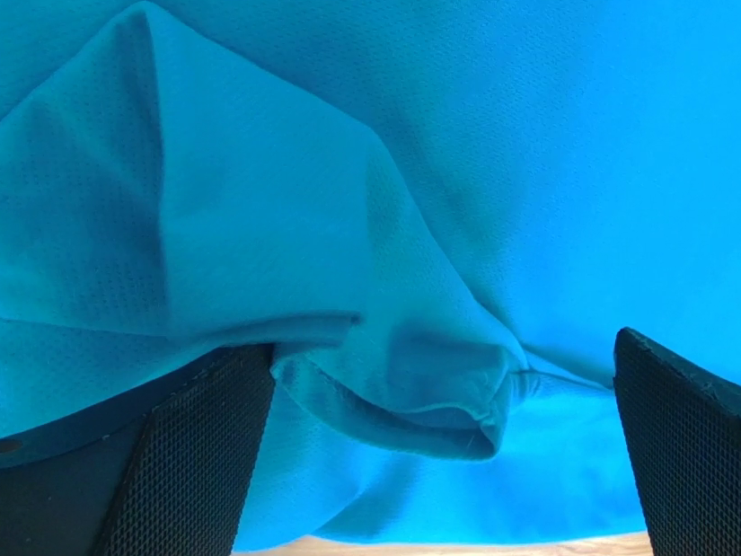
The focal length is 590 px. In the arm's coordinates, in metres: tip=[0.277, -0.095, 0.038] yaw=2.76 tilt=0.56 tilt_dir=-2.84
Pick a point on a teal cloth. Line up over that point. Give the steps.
Teal cloth: pixel (413, 157)
Spot straight below the gripper: (405, 289)
Error right in the picture: about 0.005 m
Error up in the picture: about 0.039 m
Picture right, in the arm's axes = (cos(yaw), sin(yaw)) = (cos(2.76), sin(2.76)) = (-0.928, 0.372)
Picture up, in the arm's axes = (-sin(yaw), cos(yaw)) = (-0.372, -0.928)
Move = error right * picture right + error up * picture up = 0.005 * (-0.928, 0.372) + 0.039 * (-0.372, -0.928) = (-0.019, -0.034) m
New position = tip + move = (0.277, -0.095) + (-0.019, -0.034) = (0.258, -0.129) m
Distance to move = sqrt((-0.019)^2 + (-0.034)^2) = 0.039 m
Lined up before the move (within 0.02 m)? 0.039 >= 0.02, so no
